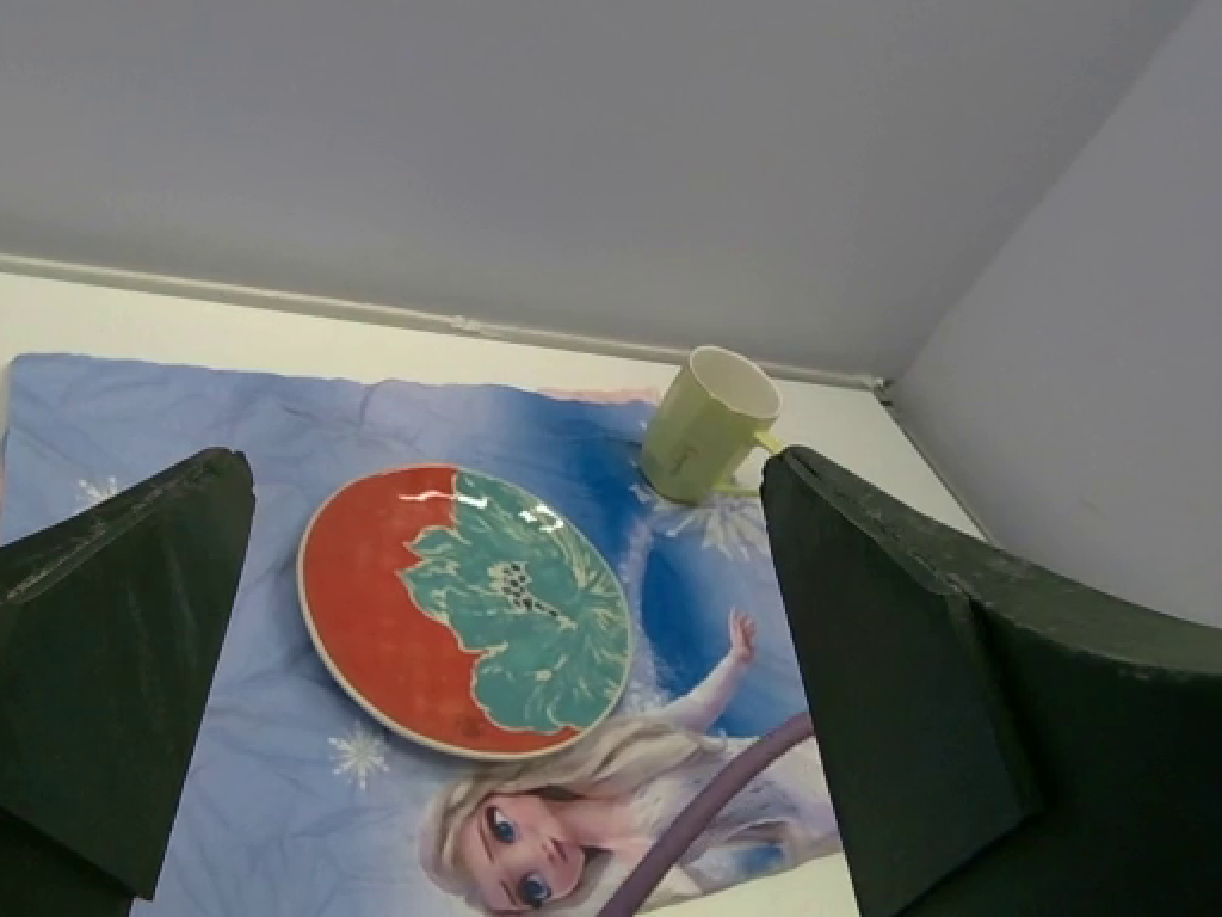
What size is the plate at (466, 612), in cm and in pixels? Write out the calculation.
Physical size ≈ 21.1 cm
Opposite edges: (341, 489), (584, 732)
Apparent size = sqrt((584 - 341)^2 + (732 - 489)^2) = 344 px
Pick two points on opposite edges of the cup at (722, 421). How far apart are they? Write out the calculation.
Physical size ≈ 12.5 cm
Opposite edges: (680, 502), (754, 363)
Apparent size = sqrt((754 - 680)^2 + (502 - 363)^2) = 157 px
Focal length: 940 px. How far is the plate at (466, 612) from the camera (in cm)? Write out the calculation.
Distance from the camera = focal length * physical size / apparent size = 940 * 21.1 / 344 = 57.7 cm
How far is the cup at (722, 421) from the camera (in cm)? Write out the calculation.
Distance from the camera = focal length * physical size / apparent size = 940 * 12.5 / 157 = 74.8 cm
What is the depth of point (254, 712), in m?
0.477
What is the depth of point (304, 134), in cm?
69.7
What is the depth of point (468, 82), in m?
0.707
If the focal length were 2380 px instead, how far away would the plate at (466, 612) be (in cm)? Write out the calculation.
Distance from the camera = focal length * physical size / apparent size = 2380 * 21.1 / 344 = 146.0 cm
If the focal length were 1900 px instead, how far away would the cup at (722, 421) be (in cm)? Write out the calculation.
Distance from the camera = focal length * physical size / apparent size = 1900 * 12.5 / 157 = 151.3 cm
